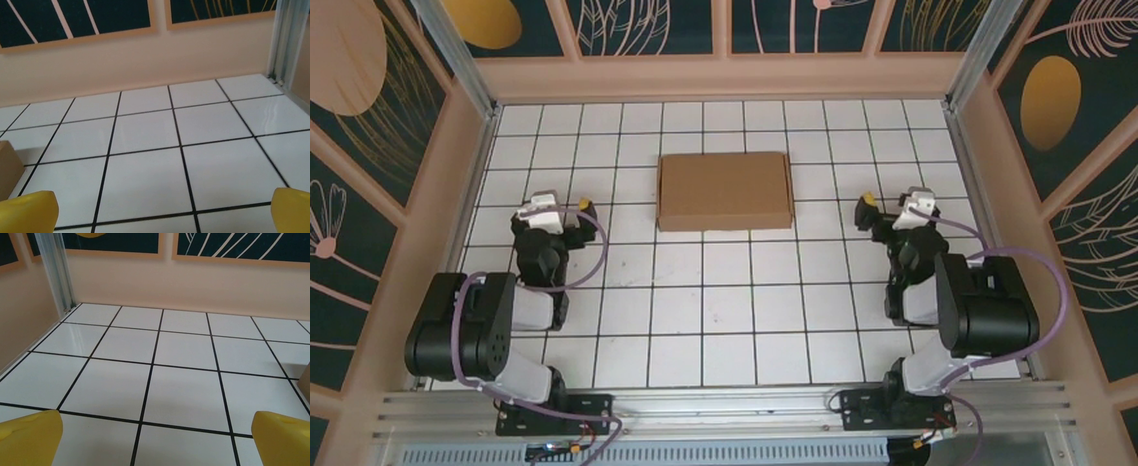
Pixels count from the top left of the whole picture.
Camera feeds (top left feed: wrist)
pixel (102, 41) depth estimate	45 centimeters
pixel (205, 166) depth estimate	26 centimeters
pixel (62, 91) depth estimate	50 centimeters
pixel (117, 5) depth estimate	42 centimeters
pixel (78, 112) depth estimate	41 centimeters
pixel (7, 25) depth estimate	43 centimeters
